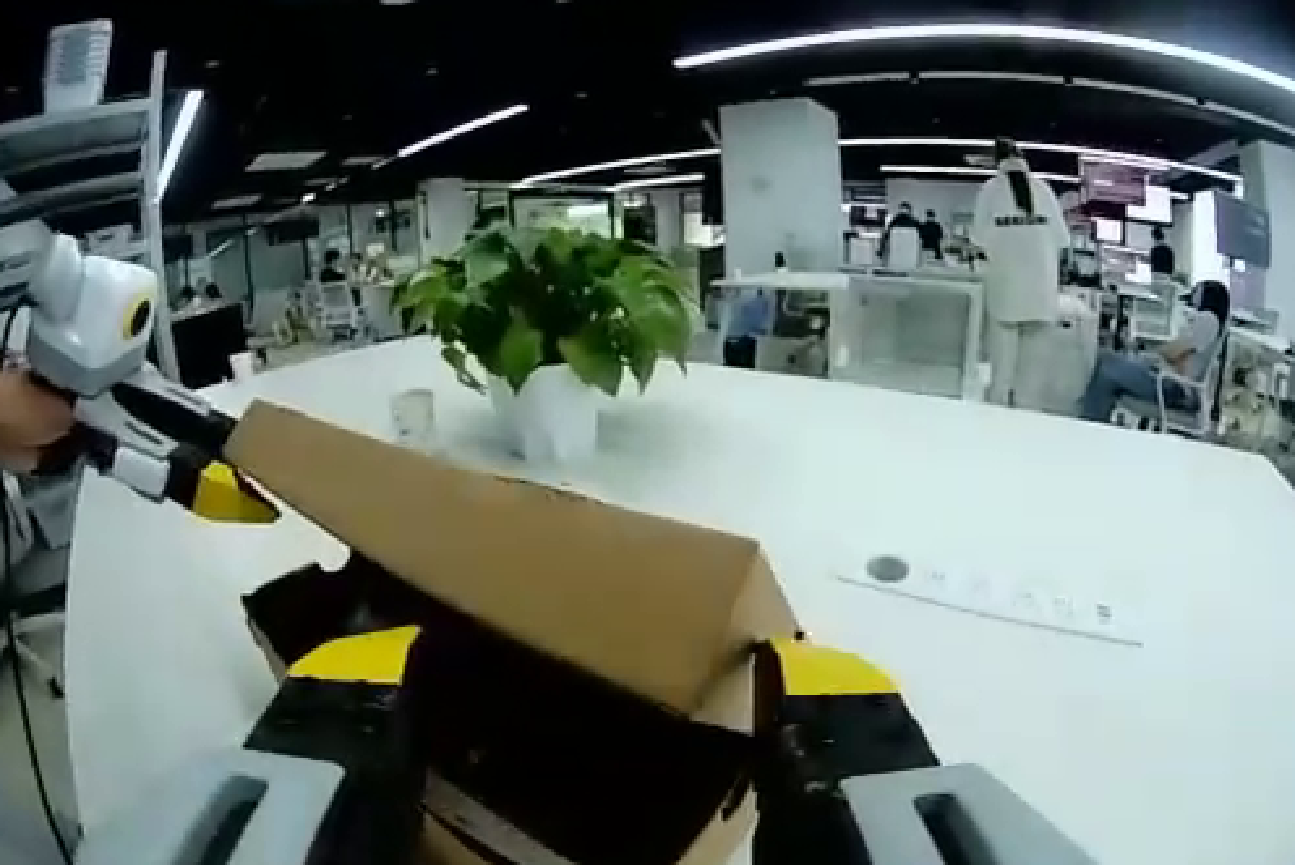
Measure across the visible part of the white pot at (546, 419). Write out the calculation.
Real size ≈ 13.1 cm
Edge pixels: (503, 427), (599, 403)
Size in the image = √((599 - 503)² + (427 - 403)²) = 99 px
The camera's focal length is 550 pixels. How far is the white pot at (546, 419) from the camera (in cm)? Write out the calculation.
Distance = focal length × real size / size in the image = 550 × 13.1 / 99 = 72.8 cm
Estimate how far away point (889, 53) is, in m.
3.715
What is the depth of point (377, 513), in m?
0.165
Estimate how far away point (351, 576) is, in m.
0.338
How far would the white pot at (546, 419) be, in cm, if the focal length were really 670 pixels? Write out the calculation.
Distance = focal length × real size / size in the image = 670 × 13.1 / 99 = 88.7 cm
